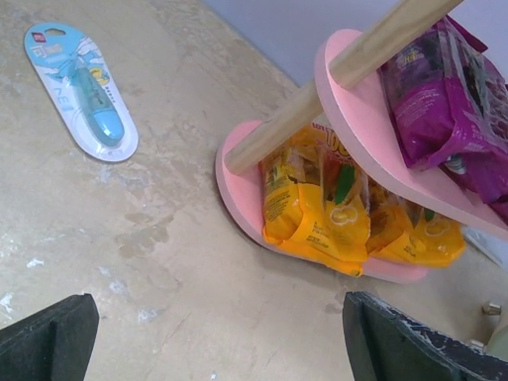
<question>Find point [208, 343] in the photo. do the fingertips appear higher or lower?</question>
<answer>Higher.</answer>
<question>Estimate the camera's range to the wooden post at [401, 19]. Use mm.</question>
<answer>306 millimeters.</answer>
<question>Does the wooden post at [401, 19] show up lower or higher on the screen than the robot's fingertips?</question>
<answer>Higher.</answer>
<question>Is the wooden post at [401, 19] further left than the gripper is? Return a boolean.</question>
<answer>False</answer>
